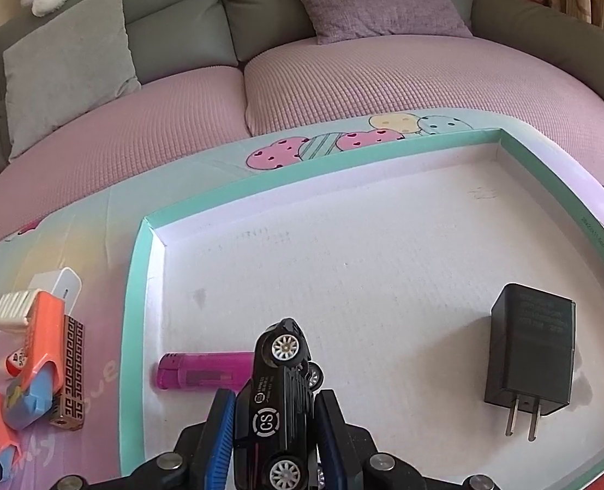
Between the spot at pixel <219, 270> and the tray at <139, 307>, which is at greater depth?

The spot at pixel <219, 270> sits farther back.

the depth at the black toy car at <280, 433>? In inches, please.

3.5 inches, roughly.

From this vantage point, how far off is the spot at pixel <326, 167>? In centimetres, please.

About 22.8 centimetres.

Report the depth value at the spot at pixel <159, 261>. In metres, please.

Its depth is about 0.219 metres.

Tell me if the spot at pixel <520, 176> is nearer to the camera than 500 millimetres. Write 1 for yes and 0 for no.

1

